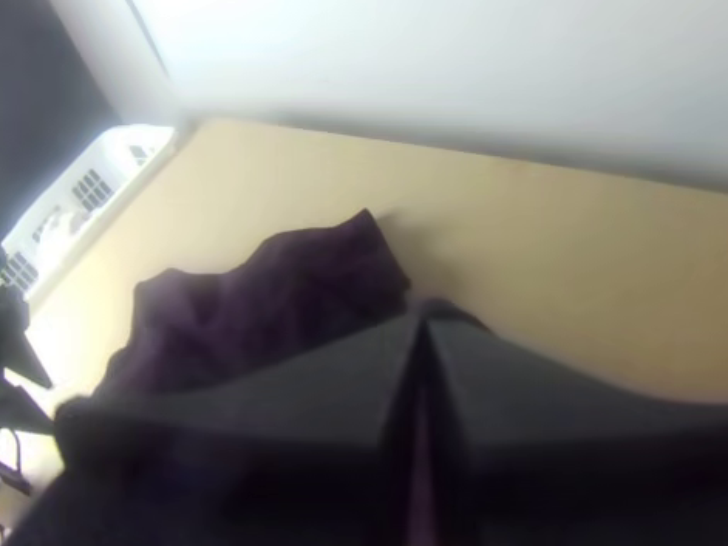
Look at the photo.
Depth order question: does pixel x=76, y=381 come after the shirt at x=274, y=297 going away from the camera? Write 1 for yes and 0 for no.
1
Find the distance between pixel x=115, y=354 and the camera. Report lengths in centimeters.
61.3 centimeters
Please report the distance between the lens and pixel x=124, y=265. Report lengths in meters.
0.737 meters
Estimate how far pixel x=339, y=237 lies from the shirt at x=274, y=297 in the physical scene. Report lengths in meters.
0.093 meters
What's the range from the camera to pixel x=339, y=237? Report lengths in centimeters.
55.3 centimeters
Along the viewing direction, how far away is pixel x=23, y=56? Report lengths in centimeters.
135.5 centimeters
